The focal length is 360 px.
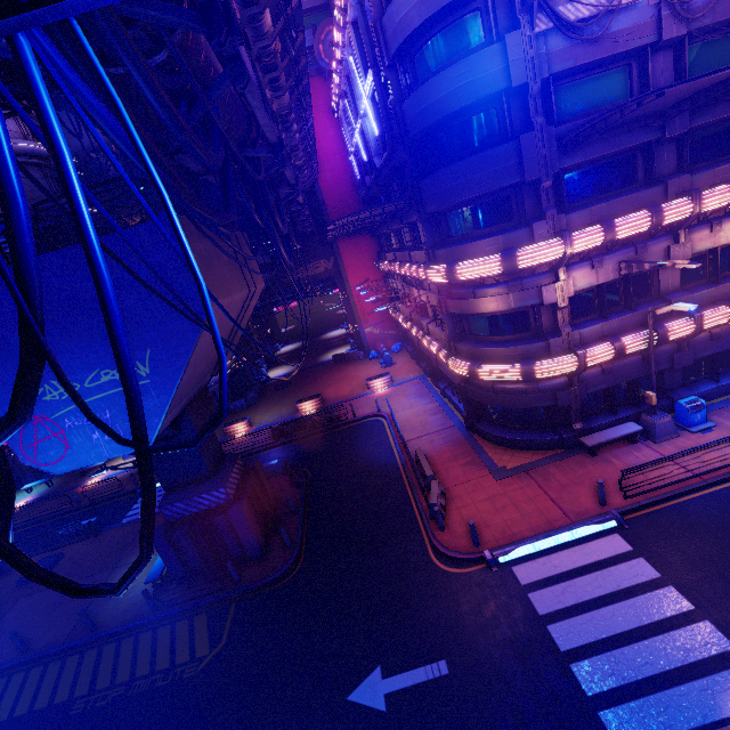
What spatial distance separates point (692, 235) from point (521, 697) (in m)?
17.3

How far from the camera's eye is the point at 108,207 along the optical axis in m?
36.8

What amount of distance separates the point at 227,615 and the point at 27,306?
16166 mm

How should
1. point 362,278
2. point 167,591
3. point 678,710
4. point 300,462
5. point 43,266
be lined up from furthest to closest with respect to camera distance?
point 362,278 > point 300,462 > point 167,591 > point 43,266 > point 678,710

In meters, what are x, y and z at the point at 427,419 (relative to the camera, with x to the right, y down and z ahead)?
(3.95, 3.45, 23.22)

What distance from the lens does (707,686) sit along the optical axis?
8352mm

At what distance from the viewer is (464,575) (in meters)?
12.7

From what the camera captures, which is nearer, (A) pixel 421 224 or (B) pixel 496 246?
(B) pixel 496 246

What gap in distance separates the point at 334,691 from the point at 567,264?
16.2 metres

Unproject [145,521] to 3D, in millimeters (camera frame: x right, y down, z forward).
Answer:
(-1243, 888, 2066)

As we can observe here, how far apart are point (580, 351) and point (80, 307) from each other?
56.7 feet

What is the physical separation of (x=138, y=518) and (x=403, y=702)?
63.5 feet

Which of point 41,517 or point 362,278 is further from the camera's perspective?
point 362,278

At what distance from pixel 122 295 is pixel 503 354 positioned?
1430cm

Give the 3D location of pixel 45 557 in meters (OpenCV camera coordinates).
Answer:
(-18.57, 11.16, 21.19)

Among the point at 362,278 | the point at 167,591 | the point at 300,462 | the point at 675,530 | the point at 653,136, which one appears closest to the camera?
the point at 675,530

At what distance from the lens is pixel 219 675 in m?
11.9

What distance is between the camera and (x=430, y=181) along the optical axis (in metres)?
15.3

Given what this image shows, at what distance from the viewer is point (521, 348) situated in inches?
618

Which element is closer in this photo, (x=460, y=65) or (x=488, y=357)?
(x=460, y=65)

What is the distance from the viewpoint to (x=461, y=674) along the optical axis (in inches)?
392

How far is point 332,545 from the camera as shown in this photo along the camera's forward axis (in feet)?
51.7

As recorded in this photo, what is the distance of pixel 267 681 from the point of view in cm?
1129
